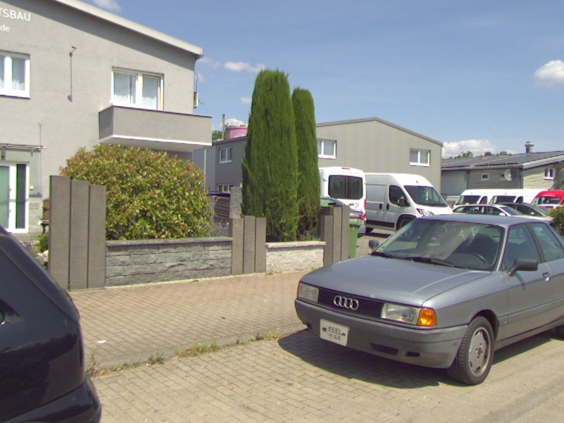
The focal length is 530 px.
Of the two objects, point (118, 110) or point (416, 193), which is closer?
point (118, 110)

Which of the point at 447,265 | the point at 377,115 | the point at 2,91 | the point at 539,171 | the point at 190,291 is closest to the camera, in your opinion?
the point at 447,265

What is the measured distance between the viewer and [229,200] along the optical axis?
16015 mm

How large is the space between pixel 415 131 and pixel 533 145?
19.9 metres

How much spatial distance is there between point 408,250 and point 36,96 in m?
13.5

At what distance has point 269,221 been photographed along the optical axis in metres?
10.5

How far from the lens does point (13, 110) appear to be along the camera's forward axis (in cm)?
1501

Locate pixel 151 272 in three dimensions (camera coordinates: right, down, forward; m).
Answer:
(-2.04, 0.92, 8.19)

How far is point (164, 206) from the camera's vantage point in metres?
8.67

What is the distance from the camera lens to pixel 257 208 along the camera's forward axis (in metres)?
10.7

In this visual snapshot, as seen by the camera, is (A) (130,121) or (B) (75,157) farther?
(A) (130,121)

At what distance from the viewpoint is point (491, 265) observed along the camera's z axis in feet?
17.1

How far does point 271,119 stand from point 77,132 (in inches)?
326

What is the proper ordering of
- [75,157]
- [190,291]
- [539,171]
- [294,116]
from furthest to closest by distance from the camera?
[539,171]
[294,116]
[75,157]
[190,291]

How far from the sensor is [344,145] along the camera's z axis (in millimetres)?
39169

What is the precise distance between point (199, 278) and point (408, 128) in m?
36.7

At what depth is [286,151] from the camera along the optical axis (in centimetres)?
1056

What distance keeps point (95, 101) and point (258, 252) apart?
9455 mm

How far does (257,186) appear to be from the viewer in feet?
34.9

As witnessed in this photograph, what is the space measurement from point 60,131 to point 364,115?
27923mm

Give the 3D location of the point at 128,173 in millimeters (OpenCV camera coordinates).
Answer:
(-2485, -577, 8379)

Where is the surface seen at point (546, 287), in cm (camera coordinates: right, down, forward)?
(261, 73, 557)
